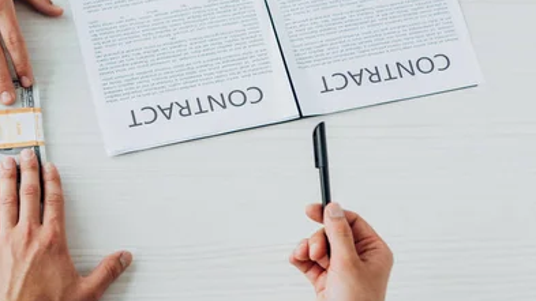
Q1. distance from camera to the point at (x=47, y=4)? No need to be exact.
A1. About 128 centimetres

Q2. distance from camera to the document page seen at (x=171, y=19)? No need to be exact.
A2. About 129 centimetres

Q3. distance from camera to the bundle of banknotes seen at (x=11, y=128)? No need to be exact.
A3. About 124 centimetres

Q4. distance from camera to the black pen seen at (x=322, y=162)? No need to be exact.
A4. About 117 centimetres

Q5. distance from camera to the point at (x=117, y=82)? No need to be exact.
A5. About 126 centimetres

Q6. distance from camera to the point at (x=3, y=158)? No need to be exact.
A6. About 123 centimetres

